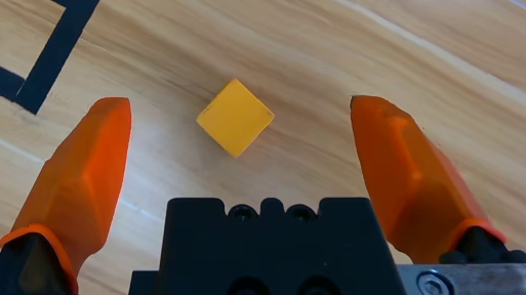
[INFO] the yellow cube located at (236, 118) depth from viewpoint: 27.3 cm
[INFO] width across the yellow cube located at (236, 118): 3.8 cm
